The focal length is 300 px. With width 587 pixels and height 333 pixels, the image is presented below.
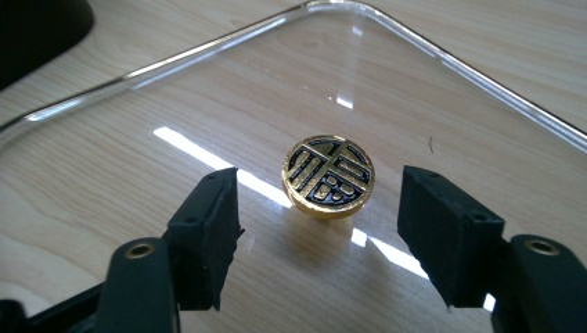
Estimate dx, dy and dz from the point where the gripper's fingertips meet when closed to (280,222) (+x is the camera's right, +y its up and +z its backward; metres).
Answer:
(-0.014, -0.017, -0.014)

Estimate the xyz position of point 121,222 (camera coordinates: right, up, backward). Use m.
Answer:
(-0.072, -0.024, -0.126)

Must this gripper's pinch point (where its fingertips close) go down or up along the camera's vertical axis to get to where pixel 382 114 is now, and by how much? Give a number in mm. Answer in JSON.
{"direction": "up", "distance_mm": 34}

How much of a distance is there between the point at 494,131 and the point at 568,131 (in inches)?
1.49

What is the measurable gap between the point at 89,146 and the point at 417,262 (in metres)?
0.160

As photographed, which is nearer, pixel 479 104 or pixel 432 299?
pixel 432 299

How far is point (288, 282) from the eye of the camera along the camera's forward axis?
11.3 centimetres

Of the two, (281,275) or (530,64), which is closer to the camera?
(281,275)

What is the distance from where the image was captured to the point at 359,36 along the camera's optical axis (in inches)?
7.93

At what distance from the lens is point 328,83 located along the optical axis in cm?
17.4

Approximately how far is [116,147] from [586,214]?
0.709 feet

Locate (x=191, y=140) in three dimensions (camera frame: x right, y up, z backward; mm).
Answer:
(-51, 13, -151)

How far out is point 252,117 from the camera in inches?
6.28

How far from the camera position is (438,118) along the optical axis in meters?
0.160

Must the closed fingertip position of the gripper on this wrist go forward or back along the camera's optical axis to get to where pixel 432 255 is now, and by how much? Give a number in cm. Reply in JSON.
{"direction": "back", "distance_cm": 3.5}

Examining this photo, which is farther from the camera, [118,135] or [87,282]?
[118,135]

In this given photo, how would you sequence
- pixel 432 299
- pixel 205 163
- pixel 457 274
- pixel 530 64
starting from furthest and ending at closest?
pixel 530 64 → pixel 205 163 → pixel 432 299 → pixel 457 274

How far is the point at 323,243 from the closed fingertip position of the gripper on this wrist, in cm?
2.6

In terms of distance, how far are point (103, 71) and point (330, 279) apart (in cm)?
17.6

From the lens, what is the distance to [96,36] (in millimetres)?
200

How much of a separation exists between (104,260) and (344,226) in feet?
0.316

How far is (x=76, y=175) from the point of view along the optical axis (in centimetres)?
13.9

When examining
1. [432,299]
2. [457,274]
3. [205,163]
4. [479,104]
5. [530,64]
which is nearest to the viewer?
[457,274]

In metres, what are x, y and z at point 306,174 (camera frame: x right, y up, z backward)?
(0.005, -0.003, -0.106)

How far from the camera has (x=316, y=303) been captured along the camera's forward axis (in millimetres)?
109

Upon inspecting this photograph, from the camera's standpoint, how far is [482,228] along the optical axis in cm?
6.4

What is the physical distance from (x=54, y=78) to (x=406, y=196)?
20.4cm
